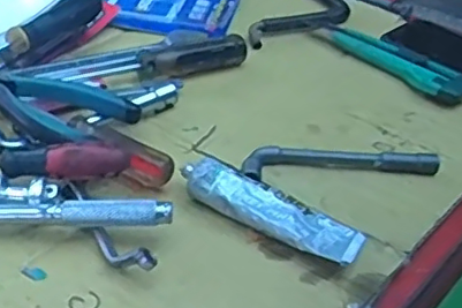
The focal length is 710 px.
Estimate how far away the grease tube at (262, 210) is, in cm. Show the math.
Opposite edges: (181, 168), (356, 256)
Actual size: about 12.8 cm
Size in the image = sqrt((356 - 181)^2 + (256 - 168)^2) = 196 px
Depth = focal length * actual size / size in the image = 710 * 12.8 / 196 = 46.4 cm
